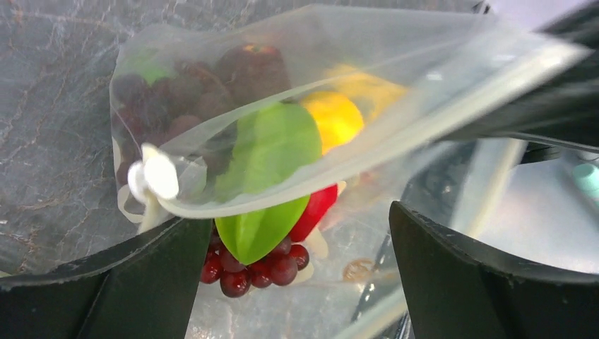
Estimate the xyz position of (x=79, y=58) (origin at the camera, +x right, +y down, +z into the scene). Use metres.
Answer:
(-0.182, -0.090, 0.245)

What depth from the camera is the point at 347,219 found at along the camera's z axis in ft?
1.110

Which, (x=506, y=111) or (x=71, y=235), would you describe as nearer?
(x=506, y=111)

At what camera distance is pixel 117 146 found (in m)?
0.246

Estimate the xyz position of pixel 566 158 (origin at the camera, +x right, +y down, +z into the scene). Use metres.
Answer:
(0.513, -0.023, 0.592)

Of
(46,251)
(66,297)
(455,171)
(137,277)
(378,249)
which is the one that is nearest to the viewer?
(66,297)

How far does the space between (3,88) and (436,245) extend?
0.300 metres

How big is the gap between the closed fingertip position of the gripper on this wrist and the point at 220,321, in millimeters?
172

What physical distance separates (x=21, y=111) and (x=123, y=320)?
23.3 centimetres

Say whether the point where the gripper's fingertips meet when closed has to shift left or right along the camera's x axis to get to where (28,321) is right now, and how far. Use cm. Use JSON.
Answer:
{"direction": "left", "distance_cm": 4.6}

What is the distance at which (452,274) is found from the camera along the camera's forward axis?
0.281ft

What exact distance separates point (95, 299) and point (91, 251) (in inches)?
7.95

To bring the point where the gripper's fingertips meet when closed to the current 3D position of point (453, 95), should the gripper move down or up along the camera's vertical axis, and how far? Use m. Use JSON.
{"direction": "up", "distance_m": 0.036}

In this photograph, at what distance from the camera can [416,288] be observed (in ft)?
0.373

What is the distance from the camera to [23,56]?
8.98 inches

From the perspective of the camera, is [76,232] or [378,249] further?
[378,249]

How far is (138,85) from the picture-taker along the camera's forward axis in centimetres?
26.1

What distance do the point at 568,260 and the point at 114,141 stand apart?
0.716m

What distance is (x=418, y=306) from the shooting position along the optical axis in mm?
112

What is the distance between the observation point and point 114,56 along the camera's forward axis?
0.257m

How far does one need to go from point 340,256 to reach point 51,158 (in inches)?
10.55

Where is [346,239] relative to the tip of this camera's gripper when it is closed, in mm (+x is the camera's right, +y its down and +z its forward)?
(48, 56, 184)

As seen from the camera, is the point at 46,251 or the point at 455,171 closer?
the point at 46,251

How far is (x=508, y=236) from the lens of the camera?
468 mm

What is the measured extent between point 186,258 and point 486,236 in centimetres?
45.7

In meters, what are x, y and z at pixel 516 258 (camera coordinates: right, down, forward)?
(0.057, 0.024, 0.082)

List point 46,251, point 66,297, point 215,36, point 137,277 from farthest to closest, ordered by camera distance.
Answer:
point 215,36 → point 46,251 → point 137,277 → point 66,297
